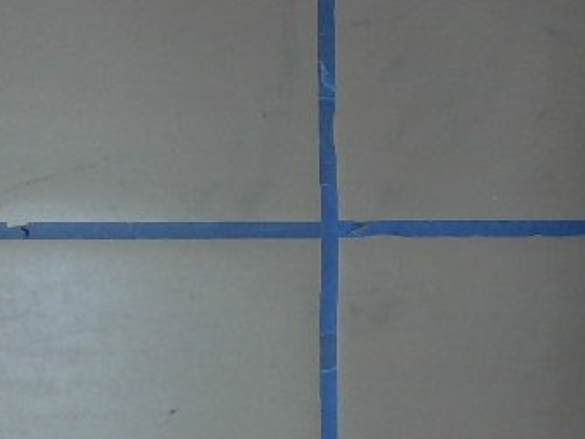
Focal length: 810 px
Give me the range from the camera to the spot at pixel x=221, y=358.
0.488 metres, roughly.
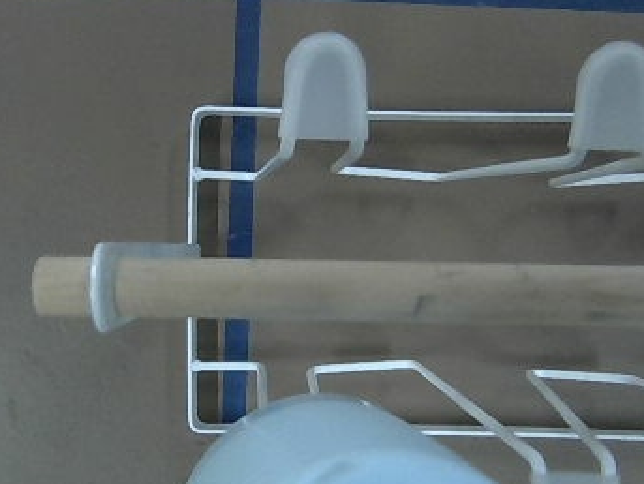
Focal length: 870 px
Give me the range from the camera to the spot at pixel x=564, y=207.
0.362 metres, roughly.
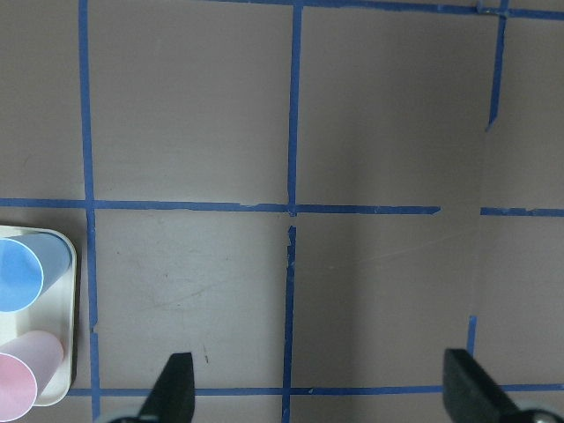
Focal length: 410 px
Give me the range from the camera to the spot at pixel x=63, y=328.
0.495 metres, roughly.
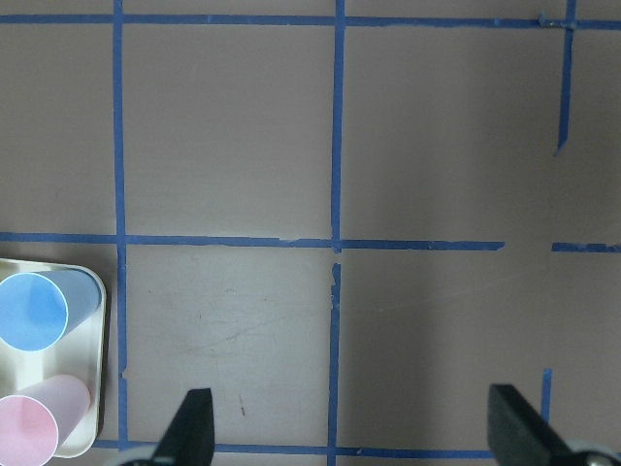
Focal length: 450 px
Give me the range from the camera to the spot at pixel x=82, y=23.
0.483 metres, roughly.
